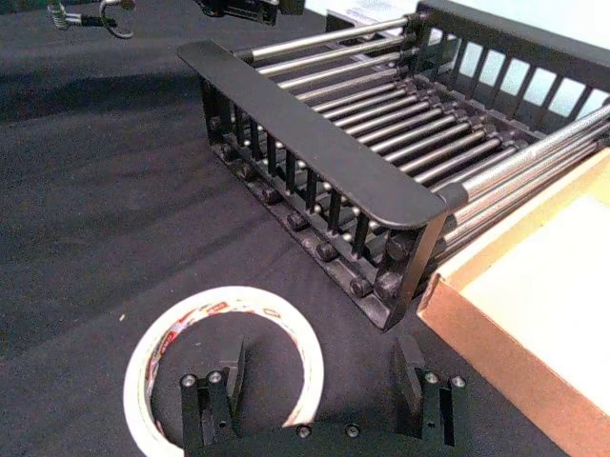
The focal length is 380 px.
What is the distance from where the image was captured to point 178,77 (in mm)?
426

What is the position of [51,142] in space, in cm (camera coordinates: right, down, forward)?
(-22.2, -8.0, 32.3)

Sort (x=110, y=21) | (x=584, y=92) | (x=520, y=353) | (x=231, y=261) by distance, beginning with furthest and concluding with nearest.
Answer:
(x=110, y=21), (x=584, y=92), (x=231, y=261), (x=520, y=353)

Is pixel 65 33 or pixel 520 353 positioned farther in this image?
pixel 65 33

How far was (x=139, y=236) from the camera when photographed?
248 mm

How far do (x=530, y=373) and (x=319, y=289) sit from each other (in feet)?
0.368

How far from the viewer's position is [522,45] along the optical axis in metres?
0.300

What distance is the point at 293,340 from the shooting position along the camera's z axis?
7.79 inches

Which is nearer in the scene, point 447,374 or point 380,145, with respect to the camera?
point 447,374

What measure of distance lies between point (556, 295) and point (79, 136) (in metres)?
0.389

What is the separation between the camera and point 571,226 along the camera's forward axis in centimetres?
26.8

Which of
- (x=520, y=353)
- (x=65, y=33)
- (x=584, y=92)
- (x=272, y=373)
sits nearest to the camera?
(x=520, y=353)

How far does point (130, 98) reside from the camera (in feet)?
1.266

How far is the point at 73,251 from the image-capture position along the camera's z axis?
0.776 ft

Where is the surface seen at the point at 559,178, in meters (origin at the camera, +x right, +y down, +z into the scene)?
(0.167, -0.037, 0.247)

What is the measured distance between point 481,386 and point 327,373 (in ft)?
0.252

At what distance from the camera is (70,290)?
216 mm

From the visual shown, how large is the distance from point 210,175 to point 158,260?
91 mm

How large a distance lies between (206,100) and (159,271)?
0.143 metres

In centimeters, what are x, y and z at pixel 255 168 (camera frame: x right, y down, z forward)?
(-3.8, -4.9, 28.0)

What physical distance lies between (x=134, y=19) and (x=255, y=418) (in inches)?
24.35

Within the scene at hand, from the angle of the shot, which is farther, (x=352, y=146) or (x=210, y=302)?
(x=210, y=302)

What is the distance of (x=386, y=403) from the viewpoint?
7.01 inches
